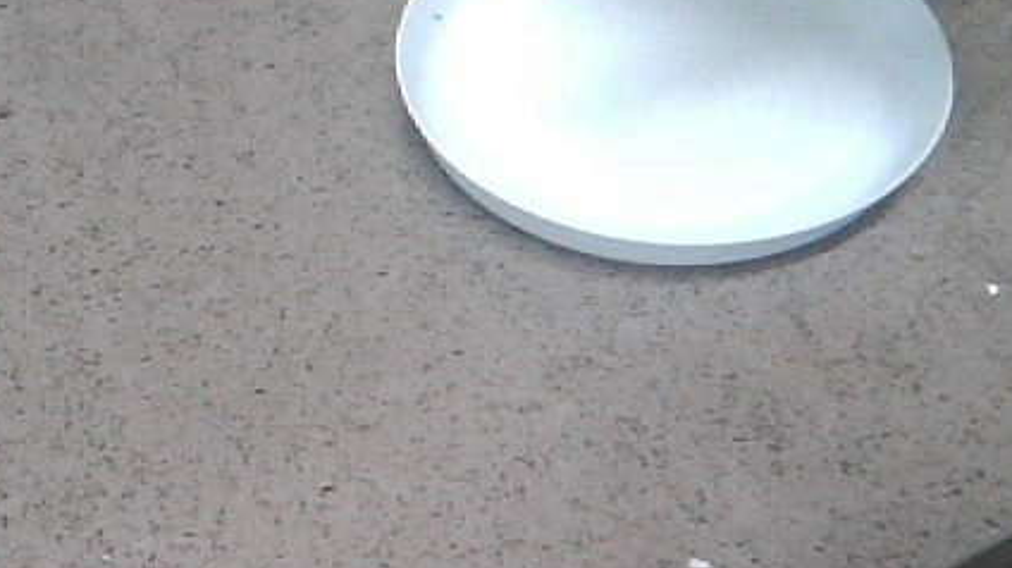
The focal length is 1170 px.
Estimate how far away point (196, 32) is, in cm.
44.8
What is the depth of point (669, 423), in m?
0.34
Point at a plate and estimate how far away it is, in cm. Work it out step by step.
Location: (655, 87)
Edges: (402, 87), (951, 87)
Span in the image = 951 − 402 = 549 px
Physical span ≈ 17.9 cm
Depth = focal length × physical span / span in the image = 1170 × 17.9 / 549 = 38.1 cm
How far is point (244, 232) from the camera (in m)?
0.39
